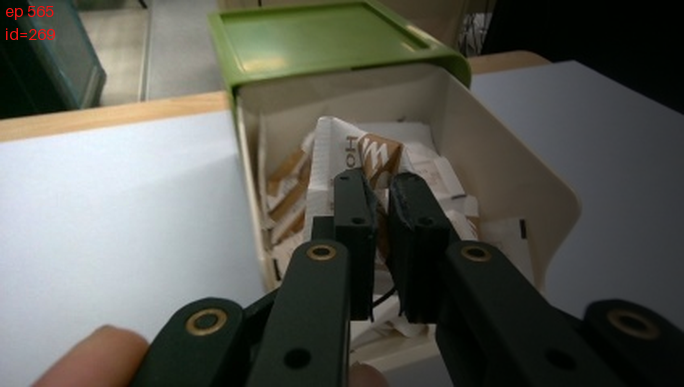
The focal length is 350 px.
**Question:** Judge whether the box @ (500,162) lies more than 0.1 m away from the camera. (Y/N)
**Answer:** Y

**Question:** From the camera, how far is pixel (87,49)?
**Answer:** 1.511 m

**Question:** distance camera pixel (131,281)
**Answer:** 0.238 m

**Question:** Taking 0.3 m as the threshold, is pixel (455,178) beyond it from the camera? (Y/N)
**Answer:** N

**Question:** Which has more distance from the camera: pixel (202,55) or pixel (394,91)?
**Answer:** pixel (202,55)

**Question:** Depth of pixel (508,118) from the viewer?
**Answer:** 0.402 m

